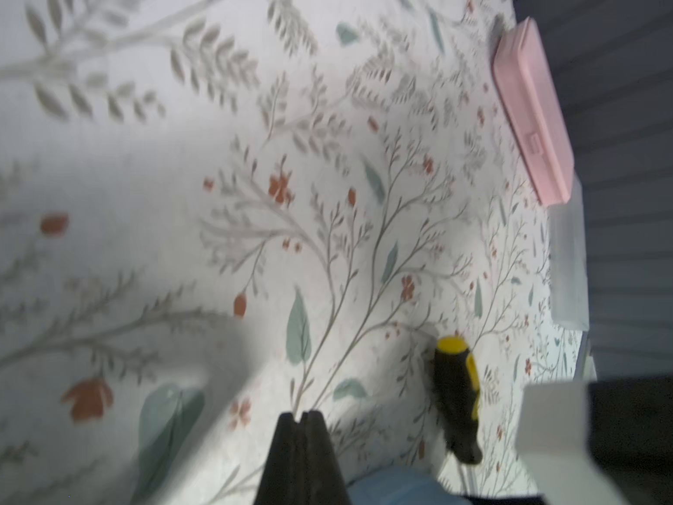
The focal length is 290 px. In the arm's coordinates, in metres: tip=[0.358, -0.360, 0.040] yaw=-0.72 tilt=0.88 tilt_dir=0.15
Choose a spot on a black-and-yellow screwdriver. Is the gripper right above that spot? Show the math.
Black-and-yellow screwdriver: at (457, 398)
Spot straight below the gripper: (258, 408)
Offset right in the image ~ 0.131 m
Offset up in the image ~ -0.014 m, after correcting for the viewing angle (in raw pixels, the point is above the landing spot)
Image right, in the arm's axes = (cos(yaw), sin(yaw)) = (cos(-0.72), sin(-0.72)) = (0.752, -0.659)
Image up, in the arm's axes = (-sin(yaw), cos(yaw)) = (0.659, 0.752)
Move = offset right * image right + offset up * image up = 0.131 * (0.752, -0.659) + (-0.014) * (0.659, 0.752) = (0.089, -0.097) m
Goal = tip + move = (0.358, -0.360) + (0.089, -0.097) = (0.447, -0.457) m
Length of the move = sqrt(0.089**2 + (-0.097)**2) = 0.132 m
Lined up (within 0.02 m)? 0.132 >= 0.02, so no
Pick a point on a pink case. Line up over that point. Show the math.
Pink case: at (531, 108)
Spot straight below the gripper: (258, 408)
Offset right in the image ~ 0.309 m
Offset up in the image ~ 0.233 m
Image right, in the arm's axes = (cos(yaw), sin(yaw)) = (cos(-0.72), sin(-0.72)) = (0.752, -0.659)
Image up, in the arm's axes = (-sin(yaw), cos(yaw)) = (0.659, 0.752)
Move = offset right * image right + offset up * image up = 0.309 * (0.752, -0.659) + 0.233 * (0.659, 0.752) = (0.386, -0.028) m
Goal = tip + move = (0.358, -0.360) + (0.386, -0.028) = (0.744, -0.388) m
Length of the move = sqrt(0.386**2 + (-0.028)**2) = 0.387 m
Already lined up (within 0.02 m)? 0.387 >= 0.02, so no
